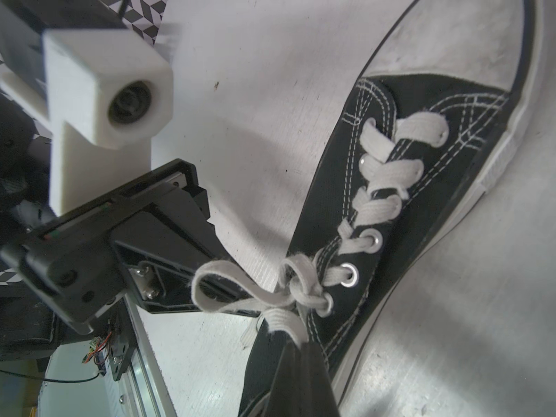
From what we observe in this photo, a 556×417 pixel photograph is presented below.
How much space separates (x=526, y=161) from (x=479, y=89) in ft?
0.134

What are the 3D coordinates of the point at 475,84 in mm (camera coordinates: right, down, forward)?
(78, -45, 93)

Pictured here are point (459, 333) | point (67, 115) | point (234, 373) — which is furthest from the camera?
point (234, 373)

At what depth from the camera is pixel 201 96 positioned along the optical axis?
311 millimetres

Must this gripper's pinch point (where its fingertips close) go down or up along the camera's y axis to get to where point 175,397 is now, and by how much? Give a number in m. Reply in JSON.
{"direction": "down", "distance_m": 0.133}

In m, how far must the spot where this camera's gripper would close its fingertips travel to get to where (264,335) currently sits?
0.051

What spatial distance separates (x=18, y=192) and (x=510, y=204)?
0.256 metres

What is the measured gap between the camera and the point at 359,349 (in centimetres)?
12.4

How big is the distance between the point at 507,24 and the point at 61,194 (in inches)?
7.90

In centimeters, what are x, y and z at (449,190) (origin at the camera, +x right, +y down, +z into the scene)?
(7.1, -0.7, 9.7)

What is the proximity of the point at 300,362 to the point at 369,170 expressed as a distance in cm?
8.0

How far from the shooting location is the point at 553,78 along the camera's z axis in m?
0.103

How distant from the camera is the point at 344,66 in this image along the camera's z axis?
17.6 cm

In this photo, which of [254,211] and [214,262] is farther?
[254,211]

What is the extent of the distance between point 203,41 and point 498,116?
1.184ft

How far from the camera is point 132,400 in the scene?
294 mm

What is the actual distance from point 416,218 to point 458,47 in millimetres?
68

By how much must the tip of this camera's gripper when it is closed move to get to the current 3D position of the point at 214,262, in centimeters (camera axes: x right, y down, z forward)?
(-3.6, -2.8, 2.1)

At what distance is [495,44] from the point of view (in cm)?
9.2

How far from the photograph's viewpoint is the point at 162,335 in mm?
278

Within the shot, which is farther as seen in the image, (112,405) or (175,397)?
(112,405)

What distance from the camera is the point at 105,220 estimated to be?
0.384 feet

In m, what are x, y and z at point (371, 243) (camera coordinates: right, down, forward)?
(0.040, 0.014, 0.098)

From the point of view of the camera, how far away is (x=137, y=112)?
9.3cm

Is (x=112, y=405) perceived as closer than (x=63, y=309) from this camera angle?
No

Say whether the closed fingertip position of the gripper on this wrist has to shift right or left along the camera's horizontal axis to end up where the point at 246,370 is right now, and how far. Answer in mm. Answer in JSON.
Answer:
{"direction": "left", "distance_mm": 24}

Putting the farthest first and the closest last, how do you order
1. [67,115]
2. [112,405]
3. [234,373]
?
[112,405]
[234,373]
[67,115]
